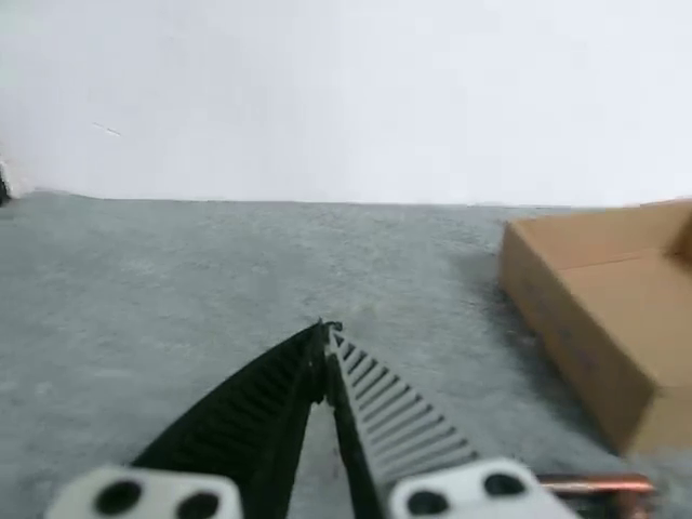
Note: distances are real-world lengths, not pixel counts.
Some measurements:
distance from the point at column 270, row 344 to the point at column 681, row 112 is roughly 36.4 centimeters
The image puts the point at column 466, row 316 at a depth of 31.8 centimeters.
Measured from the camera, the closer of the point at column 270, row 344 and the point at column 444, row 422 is the point at column 444, row 422.
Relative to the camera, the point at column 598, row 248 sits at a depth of 34.7 centimeters.
